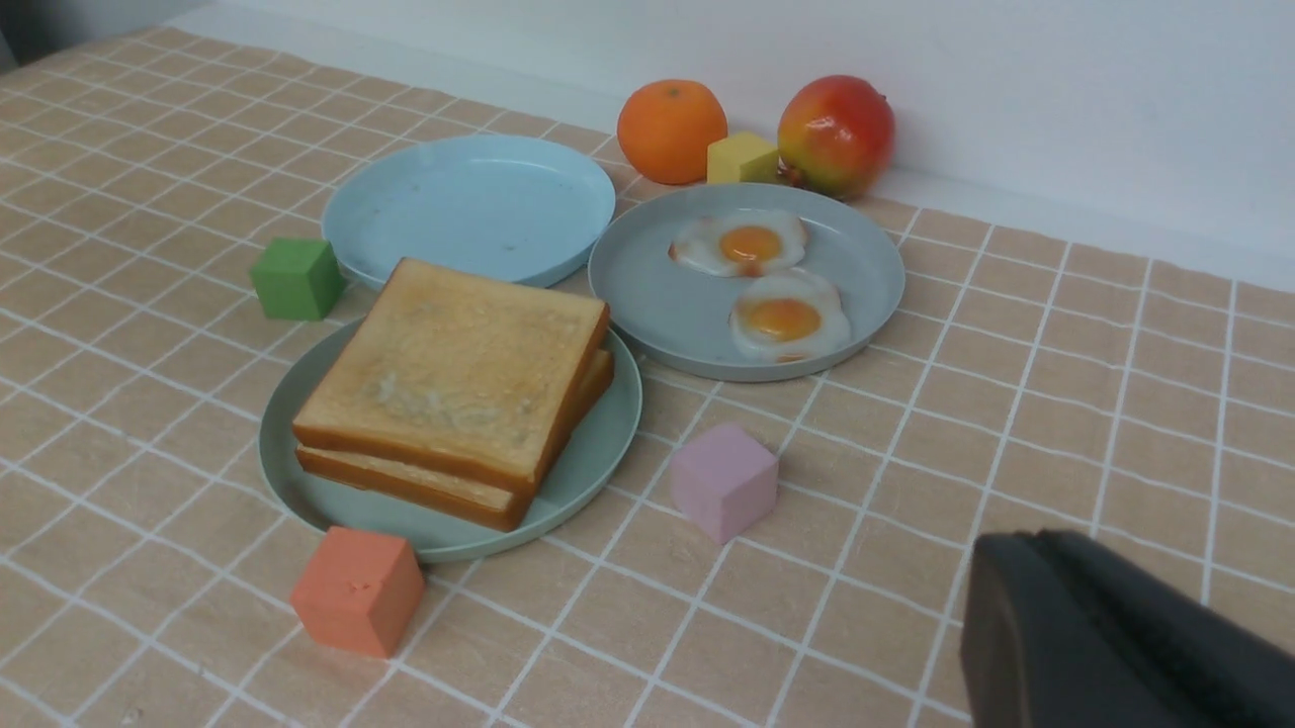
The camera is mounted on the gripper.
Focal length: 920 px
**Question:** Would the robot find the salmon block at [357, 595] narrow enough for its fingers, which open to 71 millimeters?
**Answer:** yes

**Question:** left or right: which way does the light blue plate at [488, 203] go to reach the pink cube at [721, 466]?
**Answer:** right

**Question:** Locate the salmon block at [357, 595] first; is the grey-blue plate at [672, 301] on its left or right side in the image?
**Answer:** right

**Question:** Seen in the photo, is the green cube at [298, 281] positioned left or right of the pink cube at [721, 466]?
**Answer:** left

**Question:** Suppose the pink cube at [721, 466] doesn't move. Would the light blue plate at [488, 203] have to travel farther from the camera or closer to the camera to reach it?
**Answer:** closer

